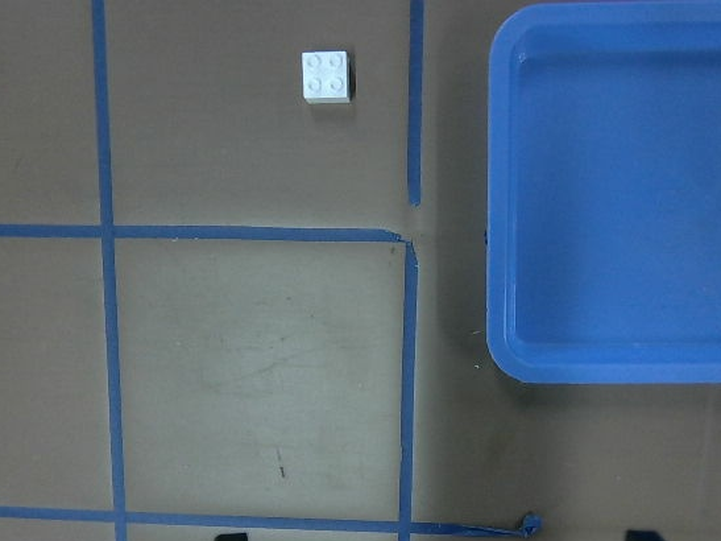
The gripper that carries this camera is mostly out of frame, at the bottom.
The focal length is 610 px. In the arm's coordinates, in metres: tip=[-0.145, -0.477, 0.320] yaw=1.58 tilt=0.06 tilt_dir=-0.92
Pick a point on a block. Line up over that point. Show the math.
Block: at (326, 77)
Where the gripper would land: (426, 334)
Gap right in the image ≈ -0.073 m
Gap up in the image ≈ 0.194 m
Image right, in the arm's axes = (cos(yaw), sin(yaw)) = (cos(1.58), sin(1.58)) = (-0.009, 1.000)
Image up, in the arm's axes = (-sin(yaw), cos(yaw)) = (-1.000, -0.009)
Move = gap right × image right + gap up × image up = -0.073 × (-0.009, 1.000) + 0.194 × (-1.000, -0.009) = (-0.193, -0.075) m
Goal = tip + move = (-0.145, -0.477) + (-0.193, -0.075) = (-0.338, -0.552) m
Distance to move = √((-0.193)² + (-0.075)²) = 0.207 m
Already lined up (within 0.02 m)? 0.207 ≥ 0.02, so no
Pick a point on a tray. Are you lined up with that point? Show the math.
Tray: at (653, 198)
Where the gripper would land: (426, 334)
Gap right in the image ≈ 0.170 m
Gap up in the image ≈ 0.103 m
Image right, in the arm's axes = (cos(yaw), sin(yaw)) = (cos(1.58), sin(1.58)) = (-0.009, 1.000)
Image up, in the arm's axes = (-sin(yaw), cos(yaw)) = (-1.000, -0.009)
Move = gap right × image right + gap up × image up = 0.170 × (-0.009, 1.000) + 0.103 × (-1.000, -0.009) = (-0.105, 0.169) m
Goal = tip + move = (-0.145, -0.477) + (-0.105, 0.169) = (-0.250, -0.308) m
Distance to move = √((-0.105)² + 0.169²) = 0.199 m
Lined up (within 0.02 m)? 0.199 ≥ 0.02, so no
